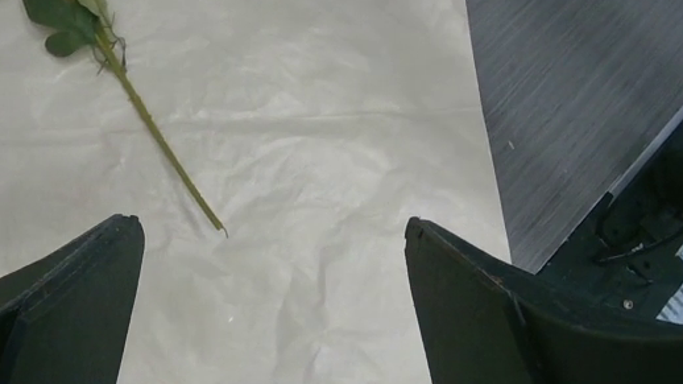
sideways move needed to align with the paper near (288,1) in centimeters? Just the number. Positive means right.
+0.9
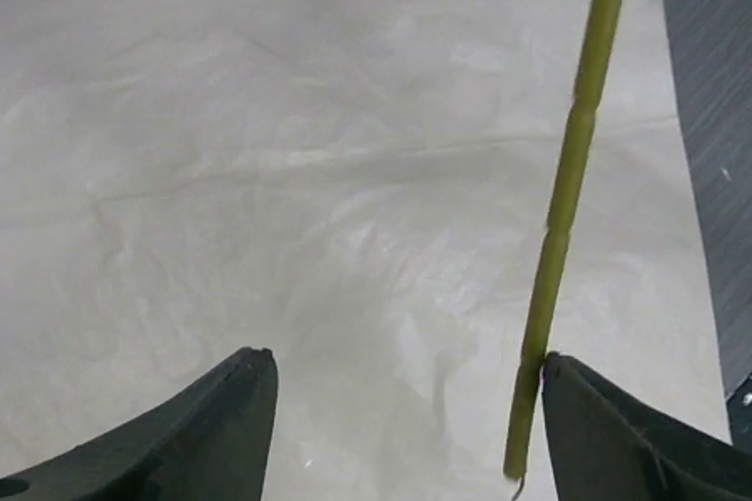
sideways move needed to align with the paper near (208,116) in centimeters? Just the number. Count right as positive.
-11.4
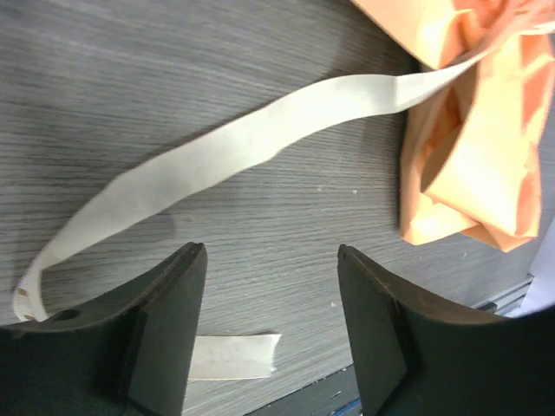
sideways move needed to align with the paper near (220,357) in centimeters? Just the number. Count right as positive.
-3.2
